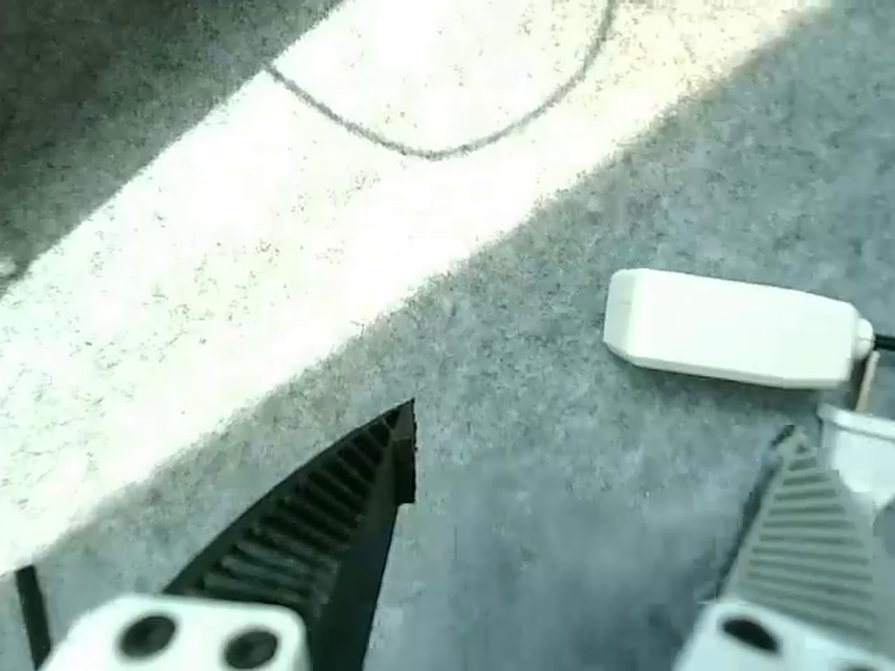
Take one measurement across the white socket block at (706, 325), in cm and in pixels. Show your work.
Actual size: about 6.9 cm
Edges: (606, 305), (876, 360)
Apparent size = sqrt((876 - 606)^2 + (360 - 305)^2) = 276 px
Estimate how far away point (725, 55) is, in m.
0.163
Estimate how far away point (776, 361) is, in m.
0.134
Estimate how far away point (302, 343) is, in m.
0.181
